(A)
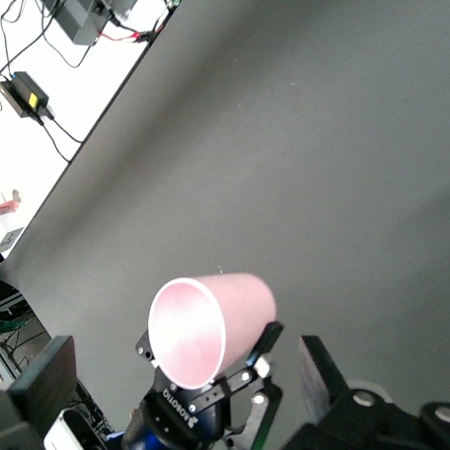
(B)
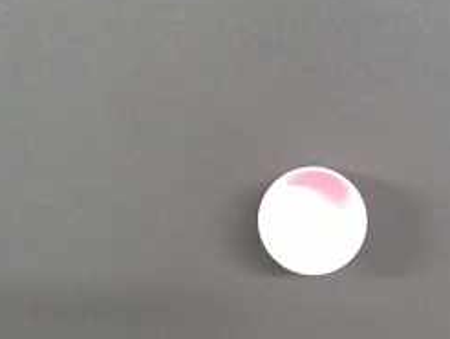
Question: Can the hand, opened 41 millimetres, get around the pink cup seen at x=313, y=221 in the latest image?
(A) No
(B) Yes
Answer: A

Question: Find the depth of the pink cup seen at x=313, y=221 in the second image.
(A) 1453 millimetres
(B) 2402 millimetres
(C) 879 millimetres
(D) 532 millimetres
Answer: D

